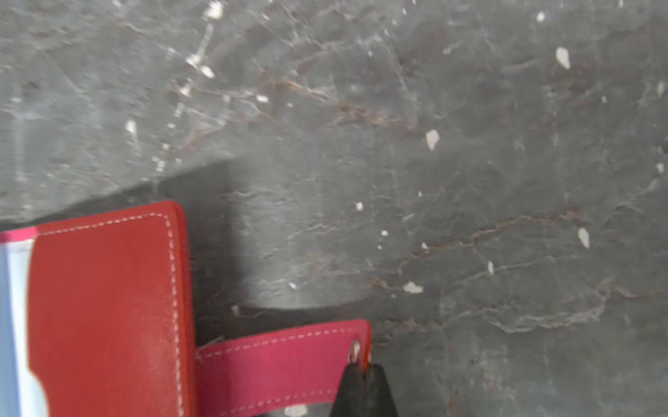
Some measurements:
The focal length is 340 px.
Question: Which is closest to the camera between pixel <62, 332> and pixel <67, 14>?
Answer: Pixel <62, 332>.

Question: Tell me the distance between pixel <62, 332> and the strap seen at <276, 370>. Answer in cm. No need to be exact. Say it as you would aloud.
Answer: Six centimetres.

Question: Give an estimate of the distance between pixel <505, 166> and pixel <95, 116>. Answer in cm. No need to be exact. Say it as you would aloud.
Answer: Fourteen centimetres.

